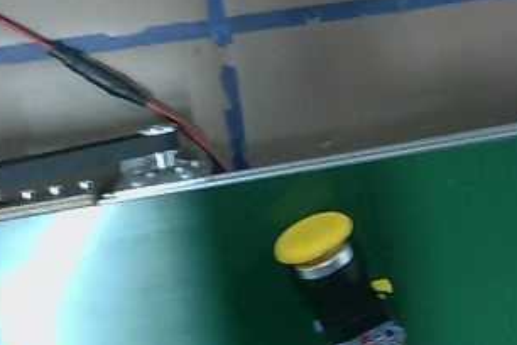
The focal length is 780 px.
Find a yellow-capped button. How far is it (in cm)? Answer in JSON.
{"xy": [315, 237], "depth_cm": 38.2}
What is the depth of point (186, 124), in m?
0.442
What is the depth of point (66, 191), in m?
0.385
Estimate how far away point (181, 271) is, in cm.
38.5
